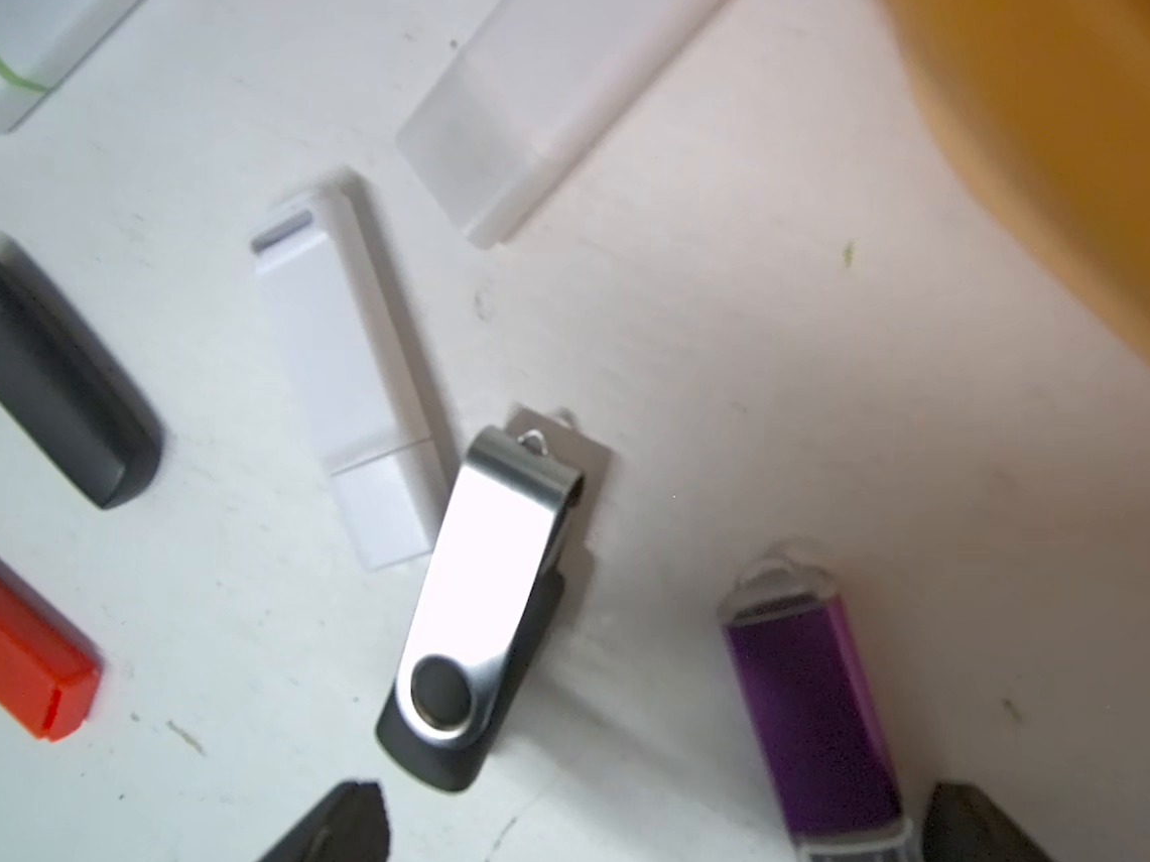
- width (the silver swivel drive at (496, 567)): 2.0 cm.
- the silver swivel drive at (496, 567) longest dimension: 5.6 cm.
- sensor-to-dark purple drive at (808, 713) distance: 9.3 cm.
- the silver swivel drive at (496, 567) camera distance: 10.1 cm.
